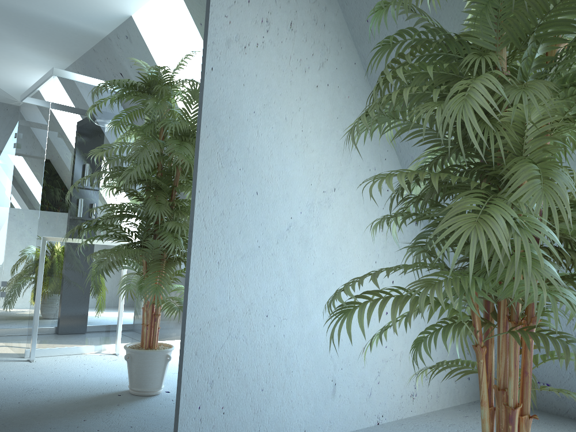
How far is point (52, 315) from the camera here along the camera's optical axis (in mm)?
1632

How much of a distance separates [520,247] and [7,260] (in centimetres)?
142

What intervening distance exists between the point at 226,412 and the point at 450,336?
1.57 m

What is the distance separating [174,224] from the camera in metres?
1.92

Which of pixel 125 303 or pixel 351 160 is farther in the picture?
pixel 351 160

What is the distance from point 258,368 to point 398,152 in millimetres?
1349

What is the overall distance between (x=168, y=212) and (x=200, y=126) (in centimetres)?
36

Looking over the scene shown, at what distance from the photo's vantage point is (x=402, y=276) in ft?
9.04

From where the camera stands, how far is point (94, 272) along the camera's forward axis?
67.8 inches

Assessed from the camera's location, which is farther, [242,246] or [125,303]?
[242,246]

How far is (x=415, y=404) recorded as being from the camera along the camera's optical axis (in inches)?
110

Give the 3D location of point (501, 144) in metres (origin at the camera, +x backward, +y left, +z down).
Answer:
(-1.17, -0.49, -0.16)

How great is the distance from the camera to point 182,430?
190cm

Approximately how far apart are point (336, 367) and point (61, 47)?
176 cm

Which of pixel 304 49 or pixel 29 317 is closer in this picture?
pixel 29 317

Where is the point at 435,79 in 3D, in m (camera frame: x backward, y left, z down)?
(-1.35, -0.39, -0.36)

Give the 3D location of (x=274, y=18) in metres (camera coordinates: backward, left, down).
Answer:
(-2.23, 0.06, -0.86)

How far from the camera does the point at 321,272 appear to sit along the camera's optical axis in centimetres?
237

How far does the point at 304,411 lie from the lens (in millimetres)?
2284

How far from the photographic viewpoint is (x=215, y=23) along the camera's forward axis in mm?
2034

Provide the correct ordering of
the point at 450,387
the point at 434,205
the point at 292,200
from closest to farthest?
1. the point at 434,205
2. the point at 292,200
3. the point at 450,387

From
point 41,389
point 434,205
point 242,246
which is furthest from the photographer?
point 242,246

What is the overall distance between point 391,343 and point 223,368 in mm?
1034
